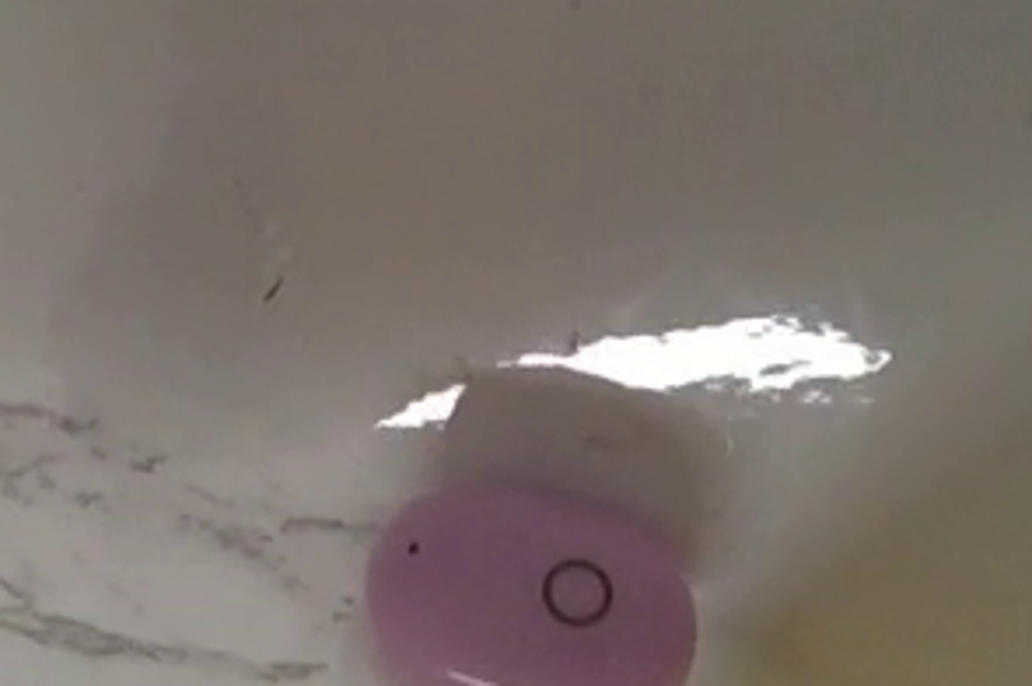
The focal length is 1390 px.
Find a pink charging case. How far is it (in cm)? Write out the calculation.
Location: (526, 603)
Endpoints: (373, 566), (694, 652)
Span in the image = sqrt((694 - 373)^2 + (652 - 566)^2) = 332 px
Real span: about 2.1 cm
Depth = focal length * real span / span in the image = 1390 * 2.1 / 332 = 8.8 cm
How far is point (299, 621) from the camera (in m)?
0.111
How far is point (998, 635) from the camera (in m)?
0.086
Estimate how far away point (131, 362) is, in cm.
10.4
